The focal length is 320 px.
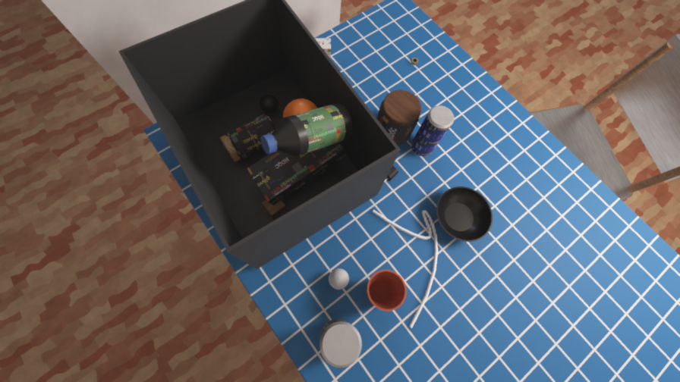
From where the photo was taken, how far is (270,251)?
0.586 m

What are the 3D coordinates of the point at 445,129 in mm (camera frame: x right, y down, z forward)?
(208, -122, 641)

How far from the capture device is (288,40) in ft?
2.263

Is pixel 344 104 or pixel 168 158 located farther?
pixel 168 158

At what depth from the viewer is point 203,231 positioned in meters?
1.582

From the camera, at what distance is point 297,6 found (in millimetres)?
1116

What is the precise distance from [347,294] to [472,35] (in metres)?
2.086

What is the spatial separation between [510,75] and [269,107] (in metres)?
1.847

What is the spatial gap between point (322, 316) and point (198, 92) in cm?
54.5

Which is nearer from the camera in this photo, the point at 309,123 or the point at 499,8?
the point at 309,123

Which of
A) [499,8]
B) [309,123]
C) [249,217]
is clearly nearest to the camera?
[309,123]

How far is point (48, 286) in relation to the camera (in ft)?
4.787

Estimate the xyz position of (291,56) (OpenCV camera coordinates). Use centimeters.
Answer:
(-10.7, -30.0, 72.2)

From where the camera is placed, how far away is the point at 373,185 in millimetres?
618

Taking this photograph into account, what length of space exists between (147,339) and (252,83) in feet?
4.156

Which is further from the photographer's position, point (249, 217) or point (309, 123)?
point (249, 217)

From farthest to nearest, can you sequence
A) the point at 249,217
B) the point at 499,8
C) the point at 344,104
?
1. the point at 499,8
2. the point at 249,217
3. the point at 344,104

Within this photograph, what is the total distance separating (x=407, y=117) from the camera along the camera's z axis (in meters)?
0.674

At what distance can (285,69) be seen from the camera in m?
0.814

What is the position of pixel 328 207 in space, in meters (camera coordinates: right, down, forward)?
(-0.019, 0.028, 0.560)

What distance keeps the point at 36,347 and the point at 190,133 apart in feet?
4.563

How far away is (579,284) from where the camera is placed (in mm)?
680

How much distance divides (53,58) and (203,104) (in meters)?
1.818
